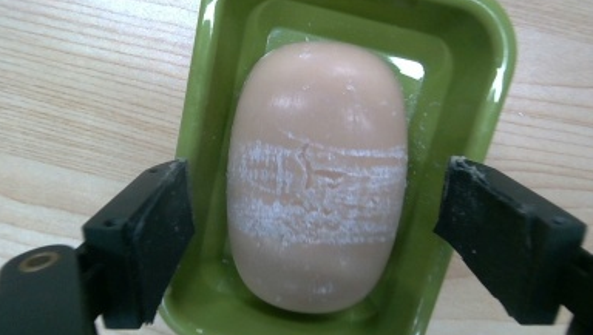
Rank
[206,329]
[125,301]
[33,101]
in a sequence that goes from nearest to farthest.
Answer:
1. [125,301]
2. [206,329]
3. [33,101]

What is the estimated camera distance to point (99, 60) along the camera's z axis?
13.0 cm

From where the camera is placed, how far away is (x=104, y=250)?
0.062 meters

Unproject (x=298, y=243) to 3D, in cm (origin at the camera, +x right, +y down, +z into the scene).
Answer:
(0.1, 1.9, 8.4)

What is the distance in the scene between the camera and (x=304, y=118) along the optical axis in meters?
0.078

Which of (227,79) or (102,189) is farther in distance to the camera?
(102,189)

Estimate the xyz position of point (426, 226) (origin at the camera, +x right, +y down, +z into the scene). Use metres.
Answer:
(0.044, 0.020, 0.113)

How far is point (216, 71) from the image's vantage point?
9.9 centimetres

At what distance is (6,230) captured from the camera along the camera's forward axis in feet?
0.473

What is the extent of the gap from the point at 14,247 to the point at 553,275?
0.191m

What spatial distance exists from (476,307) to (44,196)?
7.54 inches

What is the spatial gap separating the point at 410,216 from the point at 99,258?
9.8cm

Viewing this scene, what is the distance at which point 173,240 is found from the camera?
0.078m

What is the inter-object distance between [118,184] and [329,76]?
10.4 cm

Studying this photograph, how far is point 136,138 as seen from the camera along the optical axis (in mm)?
134

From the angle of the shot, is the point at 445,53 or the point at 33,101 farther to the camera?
the point at 33,101

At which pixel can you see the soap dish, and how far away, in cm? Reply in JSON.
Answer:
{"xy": [465, 53], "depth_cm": 10.5}

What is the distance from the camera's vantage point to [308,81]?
0.078m
